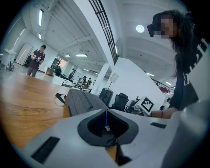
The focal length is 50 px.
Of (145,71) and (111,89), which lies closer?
(111,89)

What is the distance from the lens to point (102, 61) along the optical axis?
338.4 centimetres

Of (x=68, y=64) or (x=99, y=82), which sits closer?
(x=99, y=82)

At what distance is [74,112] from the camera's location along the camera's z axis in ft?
0.607

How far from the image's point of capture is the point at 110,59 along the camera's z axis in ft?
9.054

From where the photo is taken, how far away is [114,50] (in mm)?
3072

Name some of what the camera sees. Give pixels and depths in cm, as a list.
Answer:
- backpack (82, 102): 24.9 cm

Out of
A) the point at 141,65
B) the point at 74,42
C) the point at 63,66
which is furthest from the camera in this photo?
the point at 141,65

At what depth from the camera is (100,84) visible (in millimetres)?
2658

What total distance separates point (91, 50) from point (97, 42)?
117.2 cm

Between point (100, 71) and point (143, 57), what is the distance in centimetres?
534.1

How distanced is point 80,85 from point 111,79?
2.666 meters

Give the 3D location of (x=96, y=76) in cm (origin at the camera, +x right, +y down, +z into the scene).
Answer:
(-104.0, -85.0, 514.4)

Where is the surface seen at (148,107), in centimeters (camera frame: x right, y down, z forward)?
(17.9, 10.0, 16.1)

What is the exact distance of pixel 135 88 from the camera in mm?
2806

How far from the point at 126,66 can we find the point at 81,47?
3.276 m

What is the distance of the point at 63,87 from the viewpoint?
0.609 m

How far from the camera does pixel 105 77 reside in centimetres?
520.1
